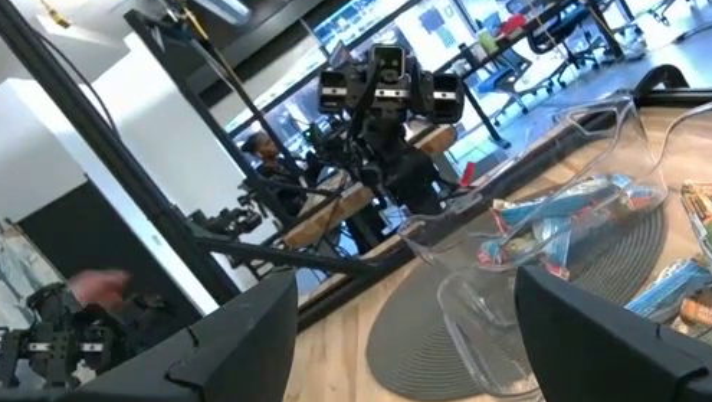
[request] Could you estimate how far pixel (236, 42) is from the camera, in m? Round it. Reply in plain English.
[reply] Measured from the camera, pixel (236, 42) is 3.96 metres away.
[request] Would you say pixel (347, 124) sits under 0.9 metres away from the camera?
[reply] yes
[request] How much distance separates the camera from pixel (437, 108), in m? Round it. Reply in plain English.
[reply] From where the picture was taken, pixel (437, 108) is about 0.60 metres away.
